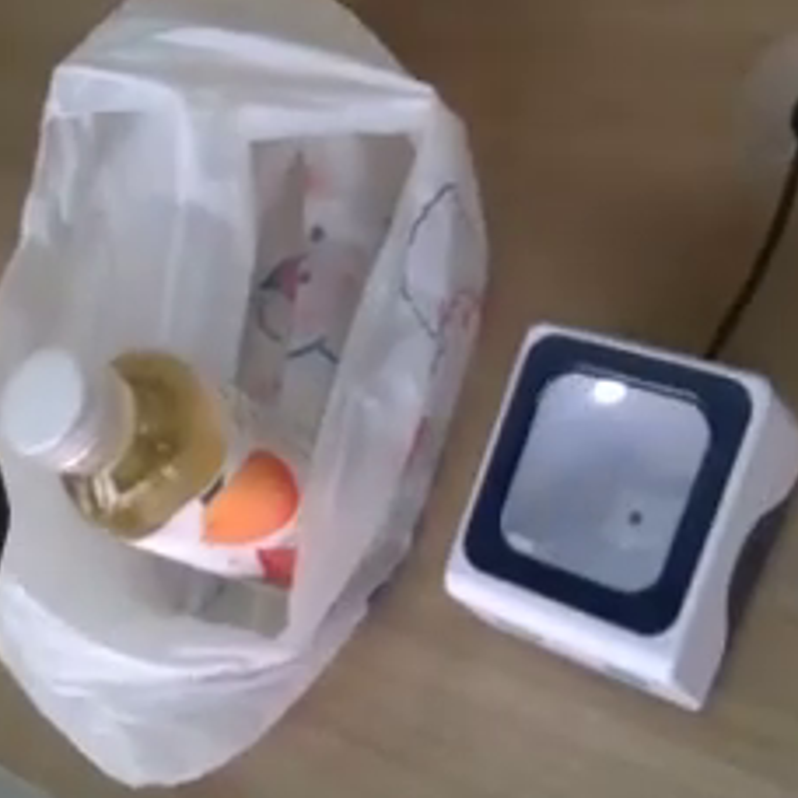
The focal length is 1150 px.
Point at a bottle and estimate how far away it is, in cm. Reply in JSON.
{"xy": [155, 442], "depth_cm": 39.4}
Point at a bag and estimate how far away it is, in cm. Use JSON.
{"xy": [257, 229], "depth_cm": 55.2}
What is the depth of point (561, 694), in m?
0.44
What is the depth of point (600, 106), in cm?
50.1
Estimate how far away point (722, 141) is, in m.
0.47
